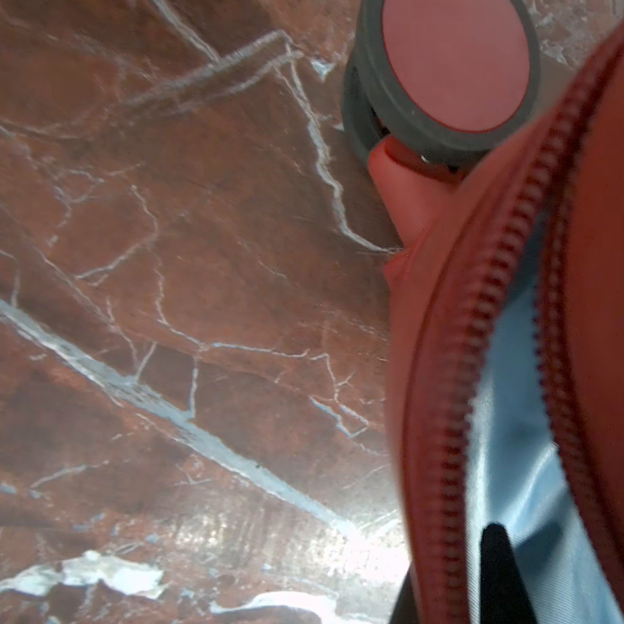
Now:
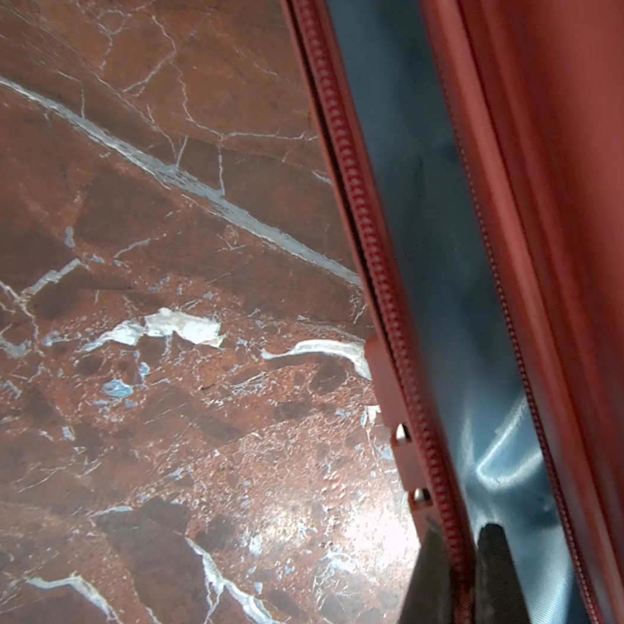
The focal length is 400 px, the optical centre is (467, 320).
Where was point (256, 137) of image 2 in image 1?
[246, 350]
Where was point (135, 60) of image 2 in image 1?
[99, 239]
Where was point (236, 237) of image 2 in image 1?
[201, 470]
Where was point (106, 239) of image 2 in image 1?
[23, 464]
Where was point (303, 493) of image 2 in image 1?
out of view
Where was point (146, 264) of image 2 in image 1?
[75, 497]
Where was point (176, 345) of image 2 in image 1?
[100, 596]
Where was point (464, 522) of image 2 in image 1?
moved
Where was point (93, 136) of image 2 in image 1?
[24, 331]
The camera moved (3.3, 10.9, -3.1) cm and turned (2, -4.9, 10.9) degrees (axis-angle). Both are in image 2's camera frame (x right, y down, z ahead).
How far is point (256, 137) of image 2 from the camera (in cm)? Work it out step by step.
Match in image 1: (246, 350)
Lens distortion: small, but non-square pixels can throw off triangulation
Estimated depth ~ 18.5 cm
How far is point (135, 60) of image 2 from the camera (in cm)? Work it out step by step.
Match in image 1: (99, 239)
Lens distortion: small, but non-square pixels can throw off triangulation
Estimated depth ~ 17.6 cm
